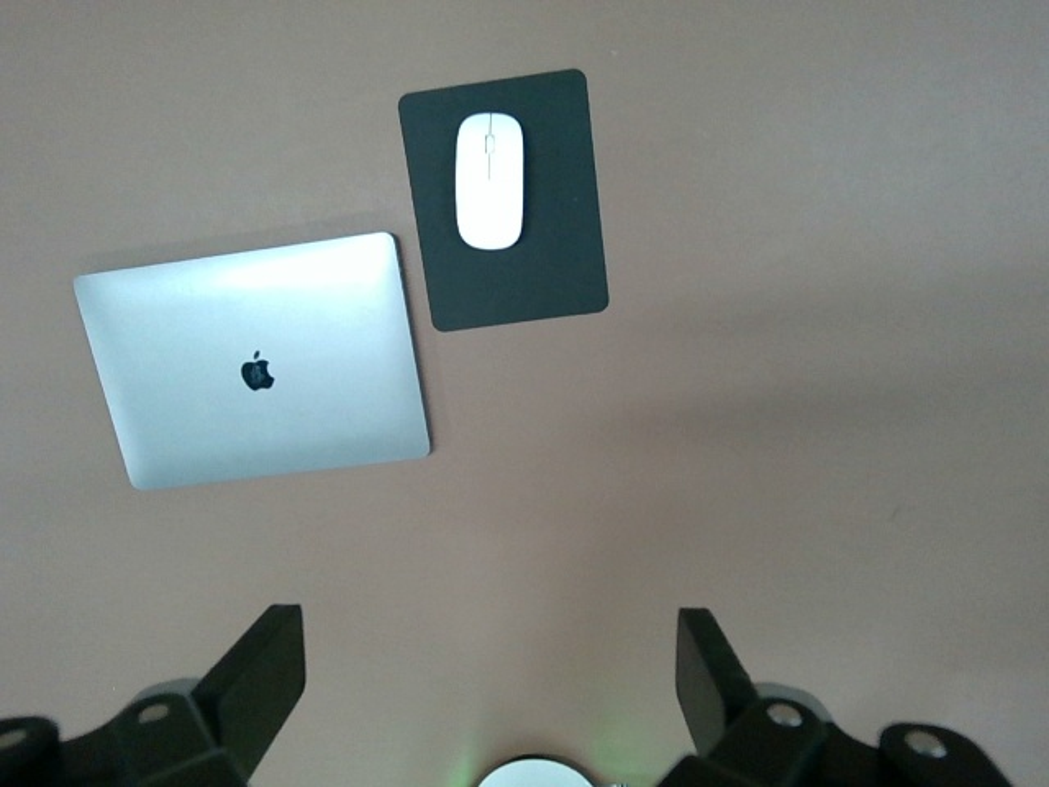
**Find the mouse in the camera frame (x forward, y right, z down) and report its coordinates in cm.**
(53.3, -3.4, -21.6)

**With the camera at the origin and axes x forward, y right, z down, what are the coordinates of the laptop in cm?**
(59.7, -26.4, -3.4)

